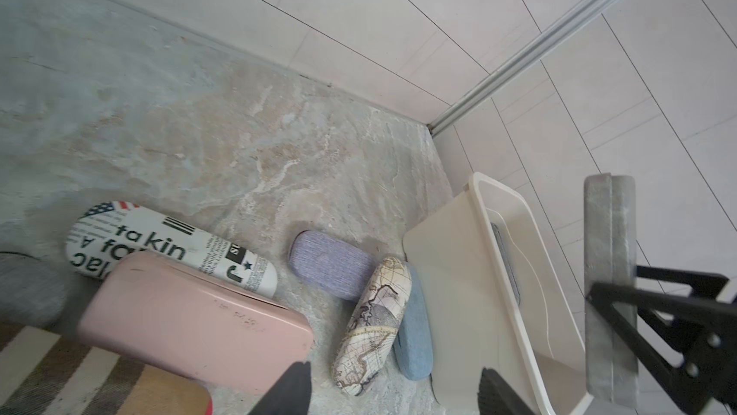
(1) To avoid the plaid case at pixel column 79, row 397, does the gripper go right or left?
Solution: Right
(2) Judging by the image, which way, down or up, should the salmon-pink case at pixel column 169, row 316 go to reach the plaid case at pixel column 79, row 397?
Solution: Down
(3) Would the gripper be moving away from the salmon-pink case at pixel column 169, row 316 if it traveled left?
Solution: No
